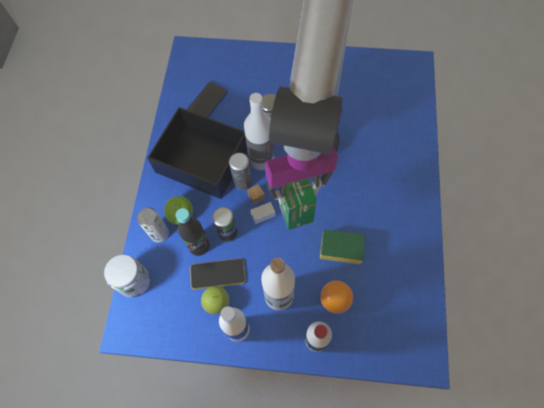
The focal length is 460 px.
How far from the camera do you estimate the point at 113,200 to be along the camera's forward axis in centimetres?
234.3

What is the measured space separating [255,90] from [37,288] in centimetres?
147.1

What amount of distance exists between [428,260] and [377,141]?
389 mm

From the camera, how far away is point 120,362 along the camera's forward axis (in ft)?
6.67

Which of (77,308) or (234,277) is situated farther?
(77,308)

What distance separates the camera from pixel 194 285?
123.1 centimetres

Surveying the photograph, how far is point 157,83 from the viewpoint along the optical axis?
263.0 cm

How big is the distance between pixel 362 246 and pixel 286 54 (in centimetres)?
71.8

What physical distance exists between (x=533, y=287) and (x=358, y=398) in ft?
3.13

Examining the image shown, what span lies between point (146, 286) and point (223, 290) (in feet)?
0.70

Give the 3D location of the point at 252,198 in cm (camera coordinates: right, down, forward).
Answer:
(-5.5, -1.6, 129.8)

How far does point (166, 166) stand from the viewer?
1.29 metres

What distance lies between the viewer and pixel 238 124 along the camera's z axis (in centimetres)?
144.0

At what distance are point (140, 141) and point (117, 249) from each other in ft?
2.00

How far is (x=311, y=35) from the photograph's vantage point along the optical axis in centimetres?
72.3

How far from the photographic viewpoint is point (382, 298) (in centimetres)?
121.3

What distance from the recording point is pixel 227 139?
4.607 ft

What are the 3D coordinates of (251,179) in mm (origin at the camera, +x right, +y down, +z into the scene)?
(-60, -70, 1329)

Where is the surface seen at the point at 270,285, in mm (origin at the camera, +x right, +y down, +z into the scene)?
(-2, 181, 1021)

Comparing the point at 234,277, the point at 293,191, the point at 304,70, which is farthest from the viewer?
the point at 234,277

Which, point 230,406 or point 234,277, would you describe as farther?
point 230,406

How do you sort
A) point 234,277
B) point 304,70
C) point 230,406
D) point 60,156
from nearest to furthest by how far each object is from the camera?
point 304,70, point 234,277, point 230,406, point 60,156

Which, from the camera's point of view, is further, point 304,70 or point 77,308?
point 77,308
